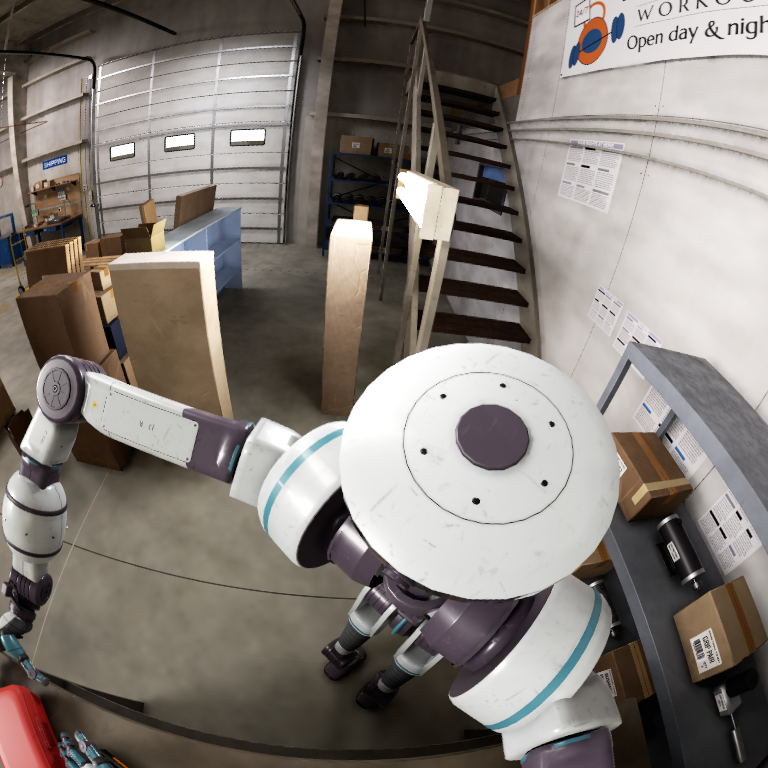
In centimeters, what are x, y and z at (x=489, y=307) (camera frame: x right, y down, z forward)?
(103.8, -75.3, 336.8)

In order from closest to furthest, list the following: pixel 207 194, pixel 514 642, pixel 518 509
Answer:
pixel 518 509
pixel 514 642
pixel 207 194

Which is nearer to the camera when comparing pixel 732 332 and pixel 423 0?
pixel 732 332

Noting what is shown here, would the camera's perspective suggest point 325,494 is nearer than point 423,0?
Yes

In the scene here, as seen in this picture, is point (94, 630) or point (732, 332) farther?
point (94, 630)

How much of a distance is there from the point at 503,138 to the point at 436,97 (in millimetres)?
1601

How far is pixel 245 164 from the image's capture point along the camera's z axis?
17.130ft

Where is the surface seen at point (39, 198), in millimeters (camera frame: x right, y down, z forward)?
(-7972, -4293, 4698)

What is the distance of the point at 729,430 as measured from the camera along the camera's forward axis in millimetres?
608

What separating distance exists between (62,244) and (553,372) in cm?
292.0

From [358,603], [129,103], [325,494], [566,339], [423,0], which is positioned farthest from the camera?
[129,103]

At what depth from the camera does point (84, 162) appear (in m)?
4.58

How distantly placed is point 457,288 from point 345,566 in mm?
2306

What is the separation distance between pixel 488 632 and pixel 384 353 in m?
3.23

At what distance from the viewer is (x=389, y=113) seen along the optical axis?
4.92 meters

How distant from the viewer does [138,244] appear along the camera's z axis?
6.682 ft

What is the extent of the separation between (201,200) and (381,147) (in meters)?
3.07

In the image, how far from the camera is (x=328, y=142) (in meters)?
5.19

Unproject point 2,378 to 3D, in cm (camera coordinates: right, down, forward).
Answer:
(-411.4, -5.9, 227.9)

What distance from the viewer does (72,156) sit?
14.490 feet

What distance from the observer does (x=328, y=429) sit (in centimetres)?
49.2

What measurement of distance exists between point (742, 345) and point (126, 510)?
3127 millimetres

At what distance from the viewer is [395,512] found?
0.24m
